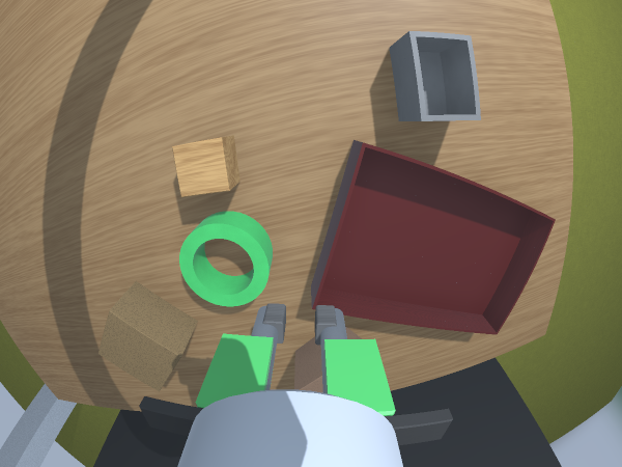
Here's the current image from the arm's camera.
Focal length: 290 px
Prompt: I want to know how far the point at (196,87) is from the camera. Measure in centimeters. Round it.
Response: It's roughly 30 centimeters from the lens.

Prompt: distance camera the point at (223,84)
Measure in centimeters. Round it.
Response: About 30 centimeters.

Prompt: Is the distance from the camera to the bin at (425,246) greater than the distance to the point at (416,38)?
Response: yes

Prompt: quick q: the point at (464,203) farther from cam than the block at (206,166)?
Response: yes

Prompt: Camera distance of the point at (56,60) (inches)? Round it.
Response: The point at (56,60) sits about 10 inches away.

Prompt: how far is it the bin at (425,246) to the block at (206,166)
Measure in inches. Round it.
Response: roughly 12 inches

